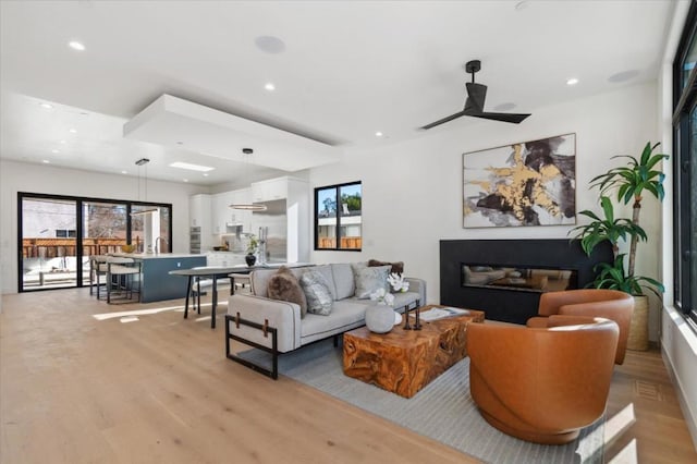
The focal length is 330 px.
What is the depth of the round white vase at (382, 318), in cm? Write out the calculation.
Opposite edges: (364, 318), (395, 318)
True span ≈ 26.8 cm
Span in pixels = 395 - 364 = 31 px
Depth = focal length × true span / span in pixels = 330 × 26.8 / 31 = 285.3 cm
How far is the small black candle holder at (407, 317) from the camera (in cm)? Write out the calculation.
Opposite edges: (406, 305), (407, 330)
True span ≈ 22.9 cm
Span in pixels = √((407 - 406)² + (330 - 305)²) = 25 px
Depth = focal length × true span / span in pixels = 330 × 22.9 / 25 = 302.3 cm
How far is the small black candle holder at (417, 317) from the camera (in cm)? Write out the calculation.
Opposite edges: (417, 307), (417, 330)
True span ≈ 20.7 cm
Span in pixels = 330 - 307 = 23 px
Depth = focal length × true span / span in pixels = 330 × 20.7 / 23 = 297.0 cm
